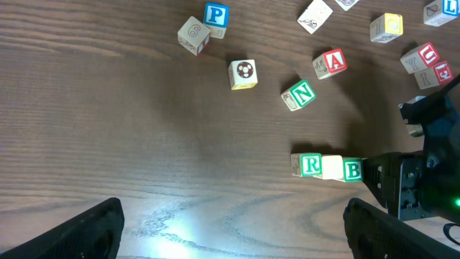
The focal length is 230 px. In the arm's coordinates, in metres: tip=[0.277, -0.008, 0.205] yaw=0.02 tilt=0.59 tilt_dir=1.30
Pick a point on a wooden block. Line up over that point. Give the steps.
Wooden block: pixel (297, 96)
Going straight down, the gripper lands at: (200, 172)
Offset right in the image: about 0.123 m
Offset up in the image: about 0.100 m
Image right, in the arm's axes = (cos(yaw), sin(yaw)) = (cos(0.02), sin(0.02)) = (1.000, 0.020)
Image up, in the arm's axes = (-sin(yaw), cos(yaw)) = (-0.020, 1.000)
Move = offset right * image right + offset up * image up = 0.123 * (1.000, 0.020) + 0.100 * (-0.020, 1.000) = (0.121, 0.102) m
Goal = tip + move = (0.277, -0.008) + (0.121, 0.102) = (0.398, 0.094) m
Distance to move = sqrt(0.121^2 + 0.102^2) = 0.158 m
Lined up to begin with (within 0.02 m)? 0.158 >= 0.02, so no
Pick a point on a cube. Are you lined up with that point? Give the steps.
Cube: pixel (194, 33)
Going straight down, the gripper lands at: (200, 172)
Offset right in the image: about -0.013 m
Offset up in the image: about 0.172 m
Image right, in the arm's axes = (cos(yaw), sin(yaw)) = (cos(0.02), sin(0.02)) = (1.000, 0.020)
Image up, in the arm's axes = (-sin(yaw), cos(yaw)) = (-0.020, 1.000)
Move = offset right * image right + offset up * image up = -0.013 * (1.000, 0.020) + 0.172 * (-0.020, 1.000) = (-0.016, 0.172) m
Goal = tip + move = (0.277, -0.008) + (-0.016, 0.172) = (0.261, 0.164) m
Distance to move = sqrt((-0.016)^2 + 0.172^2) = 0.173 m
Lined up (within 0.02 m)? 0.173 >= 0.02, so no
